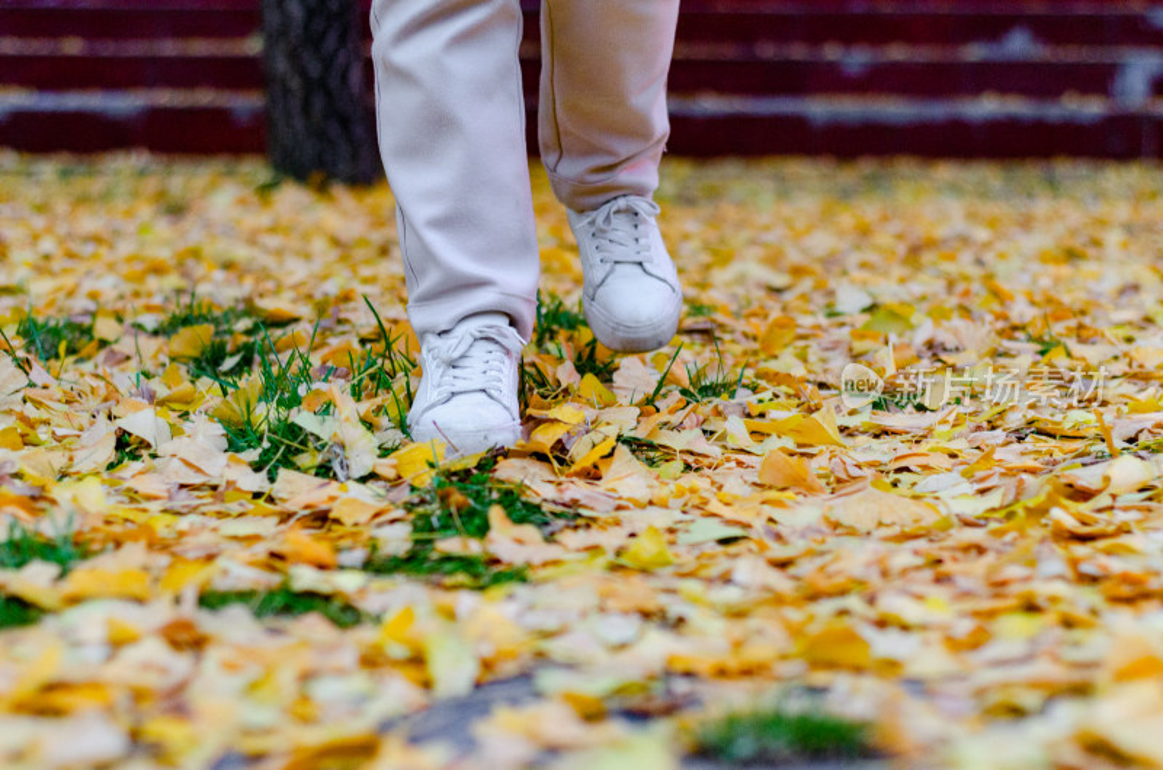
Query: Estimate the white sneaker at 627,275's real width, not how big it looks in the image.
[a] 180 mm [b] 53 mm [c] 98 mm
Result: c
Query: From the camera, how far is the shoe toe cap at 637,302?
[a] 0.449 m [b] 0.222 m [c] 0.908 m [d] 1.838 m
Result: d
